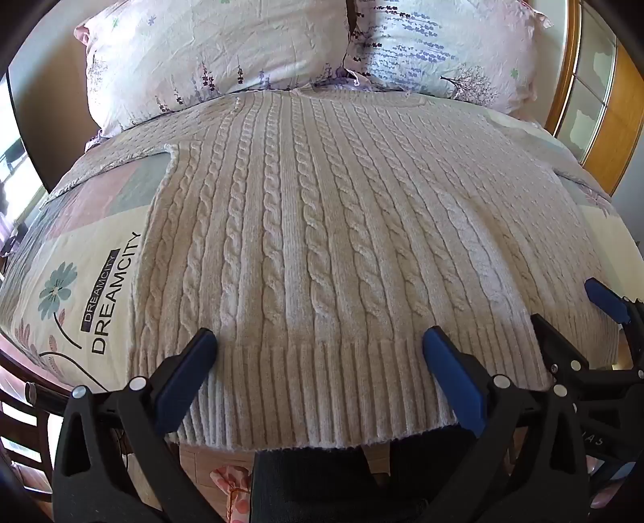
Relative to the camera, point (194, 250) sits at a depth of 127 mm.
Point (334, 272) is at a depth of 120 mm.
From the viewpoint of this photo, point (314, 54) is 294 mm away.
